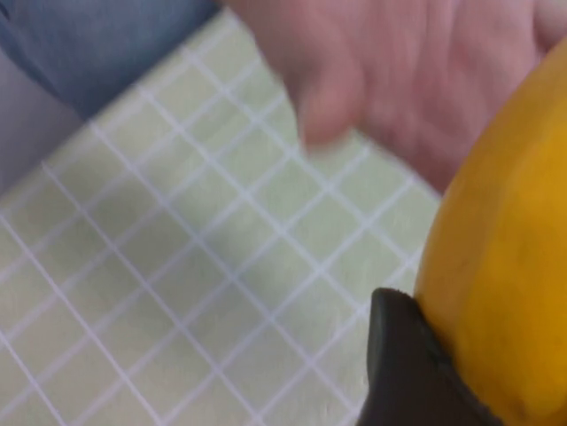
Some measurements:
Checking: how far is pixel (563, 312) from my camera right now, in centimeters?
7.5cm
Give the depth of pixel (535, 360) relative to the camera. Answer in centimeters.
7.8cm
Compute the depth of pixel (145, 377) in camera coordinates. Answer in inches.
14.4in
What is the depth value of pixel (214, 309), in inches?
14.9in
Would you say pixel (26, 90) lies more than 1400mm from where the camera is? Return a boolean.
False
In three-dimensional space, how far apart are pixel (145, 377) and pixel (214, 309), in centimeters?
6.4cm
